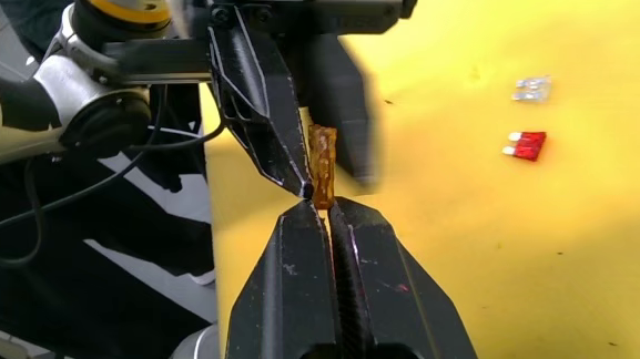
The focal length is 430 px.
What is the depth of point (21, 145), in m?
0.26
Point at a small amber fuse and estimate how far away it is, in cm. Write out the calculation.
Position in the image: (322, 168)
Endpoints: (322, 126), (322, 209)
Apparent size = 209 - 126 = 83 px
True size ≈ 2.0 cm
Depth = focal length · true size / apparent size = 430 · 2.0 / 83 = 10.4 cm
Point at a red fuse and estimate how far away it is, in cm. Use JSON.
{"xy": [527, 145], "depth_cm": 23.8}
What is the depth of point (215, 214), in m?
0.33
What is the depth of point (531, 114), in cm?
25.2
